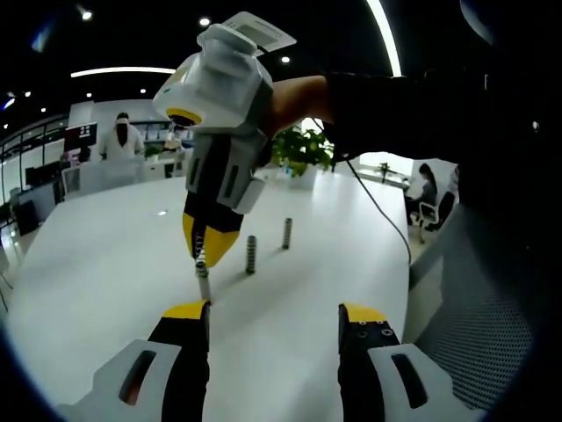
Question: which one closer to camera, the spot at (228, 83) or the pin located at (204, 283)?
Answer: the spot at (228, 83)

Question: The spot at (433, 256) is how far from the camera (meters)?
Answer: 0.247 m

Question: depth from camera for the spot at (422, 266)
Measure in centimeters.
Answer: 26.7 cm

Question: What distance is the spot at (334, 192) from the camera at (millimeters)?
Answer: 923 mm

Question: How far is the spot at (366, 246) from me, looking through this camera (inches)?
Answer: 14.6 in

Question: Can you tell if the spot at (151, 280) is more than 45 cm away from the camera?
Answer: no

